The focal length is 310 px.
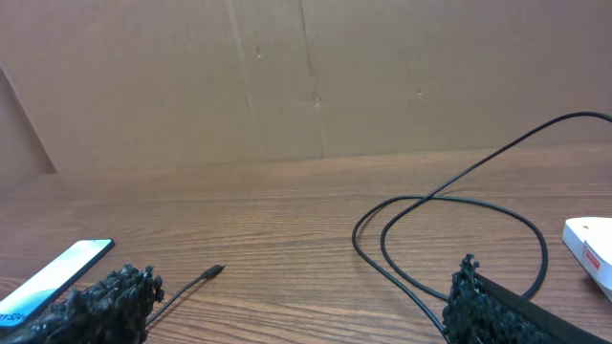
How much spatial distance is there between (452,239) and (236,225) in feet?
0.993

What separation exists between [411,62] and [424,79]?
37mm

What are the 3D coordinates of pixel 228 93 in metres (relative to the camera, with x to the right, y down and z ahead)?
(-0.158, -0.164, 0.655)

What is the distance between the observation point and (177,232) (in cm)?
49.0

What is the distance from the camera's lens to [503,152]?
53.3cm

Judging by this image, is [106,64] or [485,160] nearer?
[485,160]

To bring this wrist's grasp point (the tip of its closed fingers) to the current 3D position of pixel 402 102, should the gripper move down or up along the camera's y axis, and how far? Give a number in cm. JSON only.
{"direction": "up", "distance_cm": 15.9}

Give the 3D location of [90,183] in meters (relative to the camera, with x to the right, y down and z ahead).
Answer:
(-0.535, 0.033, 0.774)

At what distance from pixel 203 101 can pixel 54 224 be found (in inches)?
14.97

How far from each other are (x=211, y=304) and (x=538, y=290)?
32.6cm

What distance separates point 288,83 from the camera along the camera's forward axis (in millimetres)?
610

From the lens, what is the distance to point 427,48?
518 millimetres

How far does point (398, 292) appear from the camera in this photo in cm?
31.1

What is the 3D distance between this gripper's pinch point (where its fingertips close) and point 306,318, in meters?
0.237

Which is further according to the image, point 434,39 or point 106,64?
point 106,64

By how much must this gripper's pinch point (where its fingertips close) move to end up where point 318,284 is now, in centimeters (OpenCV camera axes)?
(1.7, 9.0, 24.6)

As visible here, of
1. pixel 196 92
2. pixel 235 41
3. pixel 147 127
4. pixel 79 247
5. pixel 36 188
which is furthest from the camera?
pixel 36 188

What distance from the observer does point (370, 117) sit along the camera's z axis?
1.950ft

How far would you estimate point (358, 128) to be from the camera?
0.611 meters

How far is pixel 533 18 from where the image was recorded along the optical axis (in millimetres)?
461

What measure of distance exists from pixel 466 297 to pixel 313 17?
0.552 meters

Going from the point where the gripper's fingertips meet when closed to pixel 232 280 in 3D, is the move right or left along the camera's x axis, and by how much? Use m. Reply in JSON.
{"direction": "left", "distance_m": 0.084}

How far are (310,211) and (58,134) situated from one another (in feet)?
2.597

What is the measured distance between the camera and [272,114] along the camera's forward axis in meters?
0.648

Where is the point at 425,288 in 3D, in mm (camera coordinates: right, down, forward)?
(122, 117, 309)

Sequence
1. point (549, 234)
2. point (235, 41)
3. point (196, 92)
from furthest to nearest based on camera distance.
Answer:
1. point (196, 92)
2. point (235, 41)
3. point (549, 234)
